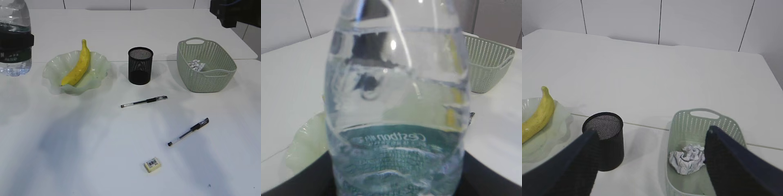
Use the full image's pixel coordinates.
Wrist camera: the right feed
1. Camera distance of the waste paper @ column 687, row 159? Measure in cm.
Around 43 centimeters.
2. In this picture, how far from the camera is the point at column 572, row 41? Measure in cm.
Around 104 centimeters.
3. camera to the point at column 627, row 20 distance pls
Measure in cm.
Around 101 centimeters.
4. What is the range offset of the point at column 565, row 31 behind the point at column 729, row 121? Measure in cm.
Around 67 centimeters.
